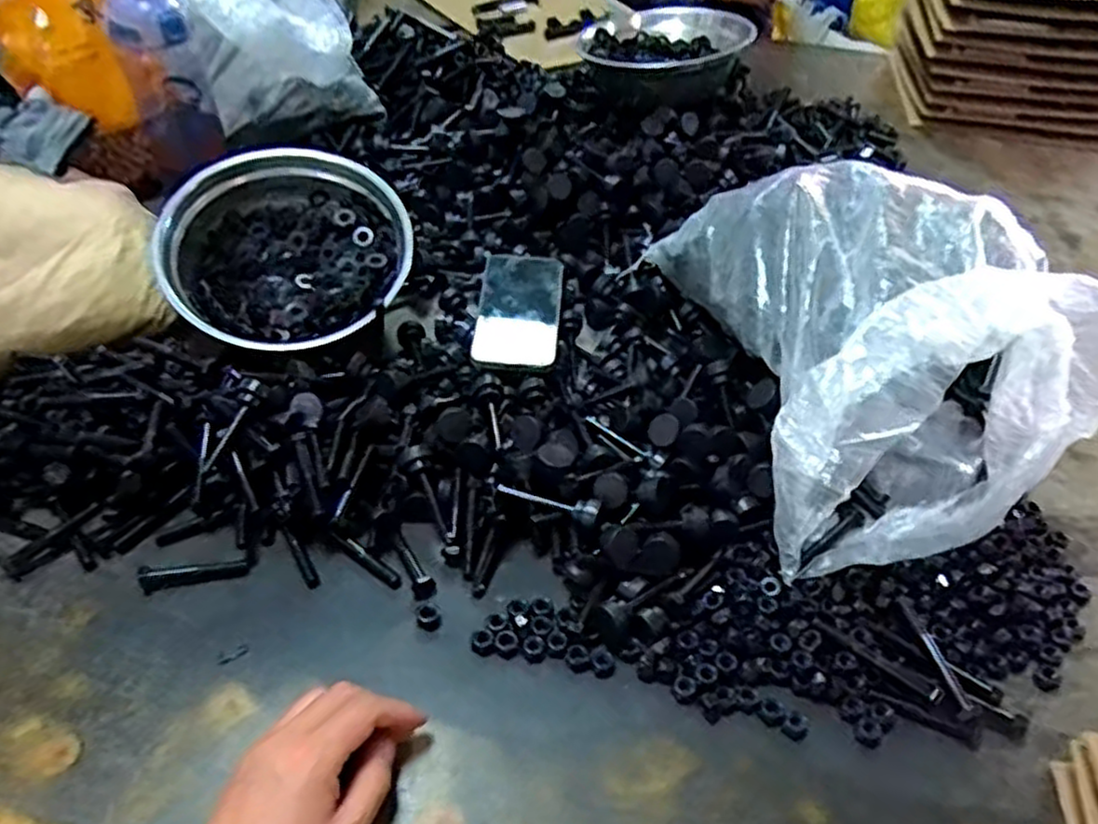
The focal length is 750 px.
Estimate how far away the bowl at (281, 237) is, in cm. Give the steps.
Edge pixels: (149, 250), (414, 250)
Actual span ≈ 24.1 cm
Span in pixels = 414 − 149 = 265 px
Depth = focal length × actual span ÷ span in pixels = 750 × 24.1 ÷ 265 = 68.2 cm
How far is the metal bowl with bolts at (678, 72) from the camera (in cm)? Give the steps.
Edge pixels: (577, 41), (754, 41)
Actual span ≈ 21.7 cm
Span in pixels = 754 − 577 = 177 px
Depth = focal length × actual span ÷ span in pixels = 750 × 21.7 ÷ 177 = 91.9 cm
